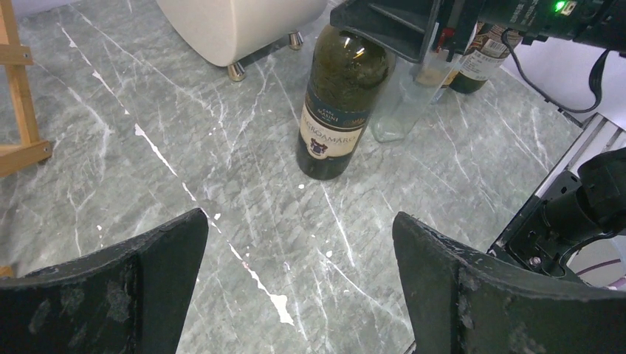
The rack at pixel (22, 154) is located 36 centimeters from the end effector's fingertips.
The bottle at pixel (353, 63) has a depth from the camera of 27 centimeters.
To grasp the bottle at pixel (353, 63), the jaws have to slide right.
